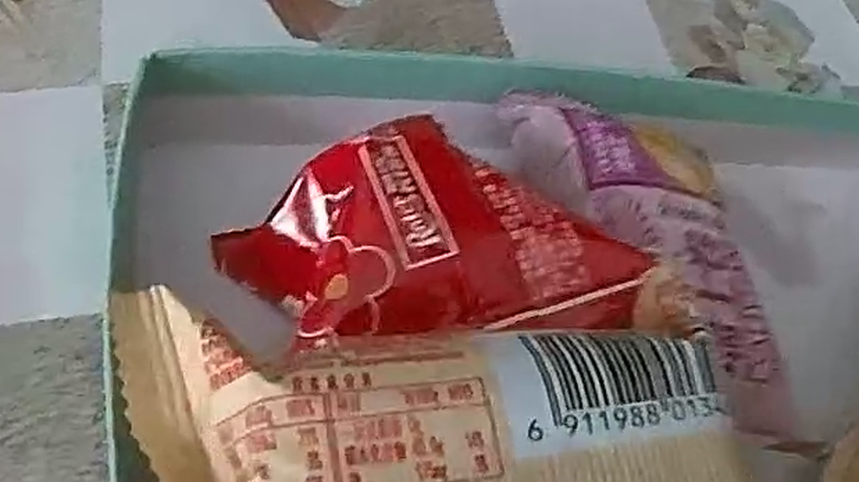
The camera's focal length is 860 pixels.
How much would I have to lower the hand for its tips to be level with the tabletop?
5 centimetres
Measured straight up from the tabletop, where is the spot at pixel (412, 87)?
2 centimetres
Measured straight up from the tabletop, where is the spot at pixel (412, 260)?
5 centimetres
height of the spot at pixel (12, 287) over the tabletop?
0 centimetres
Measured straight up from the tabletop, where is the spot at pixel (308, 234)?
4 centimetres
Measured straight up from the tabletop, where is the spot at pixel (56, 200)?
0 centimetres
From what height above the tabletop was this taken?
17 centimetres
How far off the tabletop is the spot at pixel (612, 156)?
4 centimetres
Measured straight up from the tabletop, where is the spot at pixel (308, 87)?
2 centimetres
